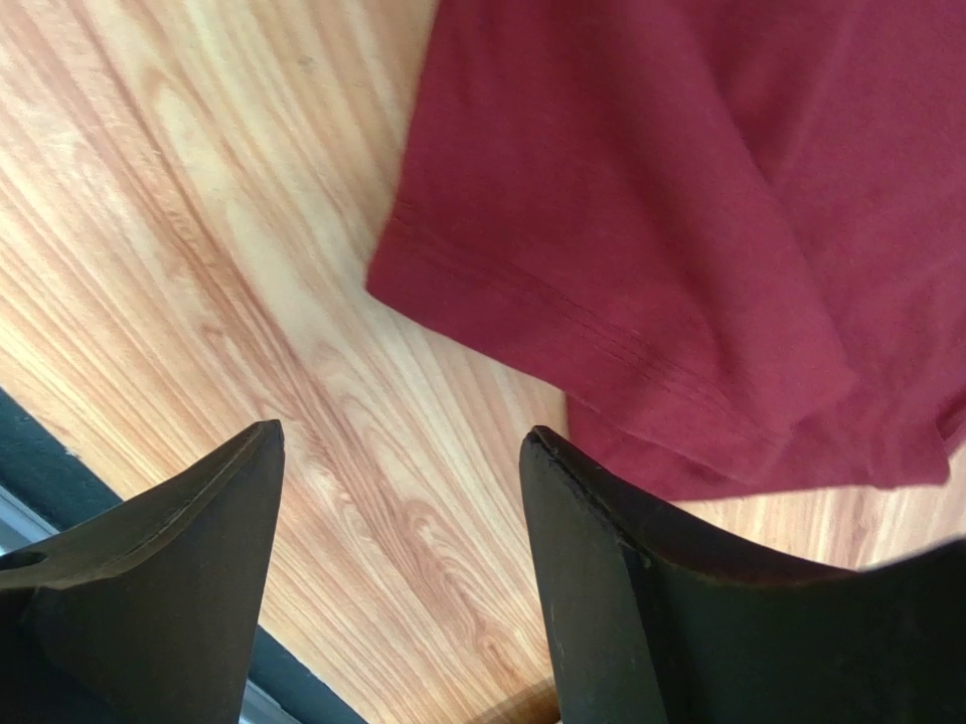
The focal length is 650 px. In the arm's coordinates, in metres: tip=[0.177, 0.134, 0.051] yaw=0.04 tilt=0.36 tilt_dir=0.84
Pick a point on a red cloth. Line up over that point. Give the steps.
Red cloth: at (720, 222)
Where the gripper would land: (365, 343)
Offset right in the image ≈ 0.098 m
Offset up in the image ≈ 0.027 m
Image right, in the arm's axes = (cos(yaw), sin(yaw)) = (cos(0.04), sin(0.04)) = (0.999, 0.040)
Image up, in the arm's axes = (-sin(yaw), cos(yaw)) = (-0.040, 0.999)
Move = offset right * image right + offset up * image up = 0.098 * (0.999, 0.040) + 0.027 * (-0.040, 0.999) = (0.097, 0.031) m
Goal = tip + move = (0.177, 0.134) + (0.097, 0.031) = (0.274, 0.165) m
Distance to move = sqrt(0.097^2 + 0.031^2) = 0.102 m
Already lined up (within 0.02 m)? 0.102 >= 0.02, so no
